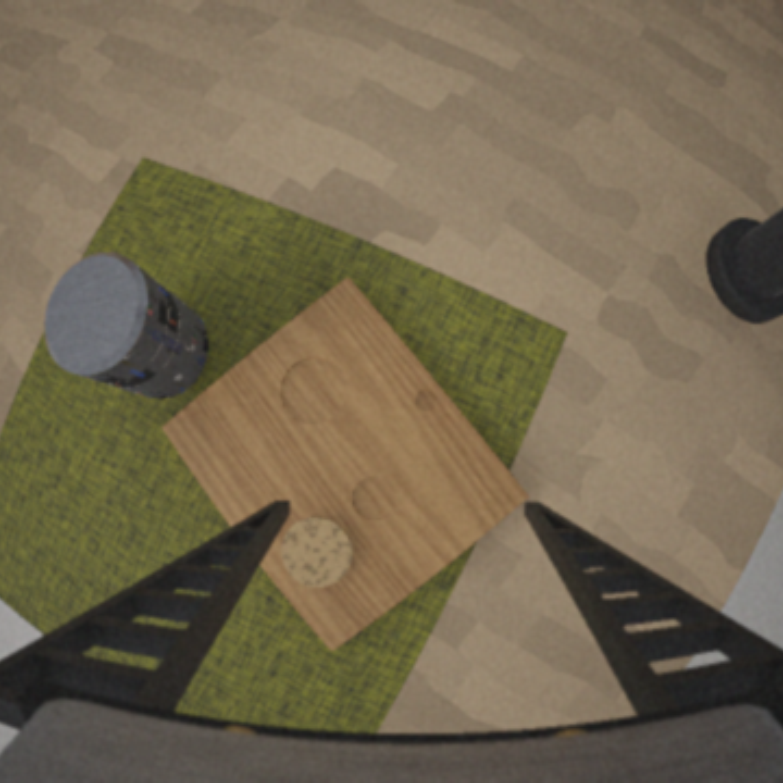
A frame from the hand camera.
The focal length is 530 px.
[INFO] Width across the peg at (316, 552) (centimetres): 5 cm
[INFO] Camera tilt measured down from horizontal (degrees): 82°
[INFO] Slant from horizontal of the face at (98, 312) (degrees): 0°
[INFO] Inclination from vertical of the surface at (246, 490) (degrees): 90°
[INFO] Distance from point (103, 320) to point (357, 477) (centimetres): 19 cm
